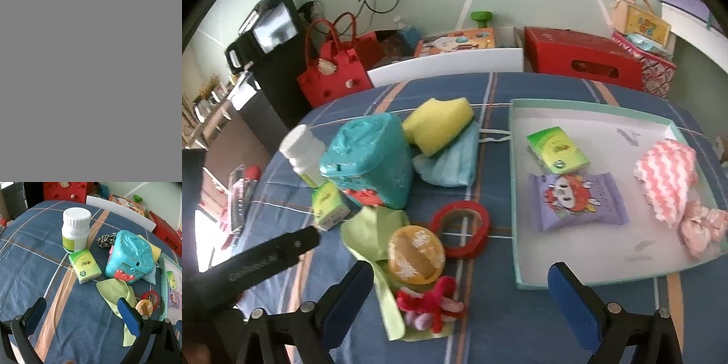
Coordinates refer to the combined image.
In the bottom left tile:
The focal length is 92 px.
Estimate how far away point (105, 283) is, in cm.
18.4
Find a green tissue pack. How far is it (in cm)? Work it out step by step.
Pixel: (85, 266)
Edges: (73, 270), (95, 260)
Size in the image = sqrt((95 - 73)**2 + (270 - 260)**2) = 24 px
Actual size ~ 4.8 cm
Distance from the camera = focal length * actual size / size in the image = 92 * 4.8 / 24 = 18.4 cm
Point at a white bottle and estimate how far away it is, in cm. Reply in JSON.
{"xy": [76, 230], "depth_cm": 14.8}
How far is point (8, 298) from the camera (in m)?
0.151
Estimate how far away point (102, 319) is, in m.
0.153
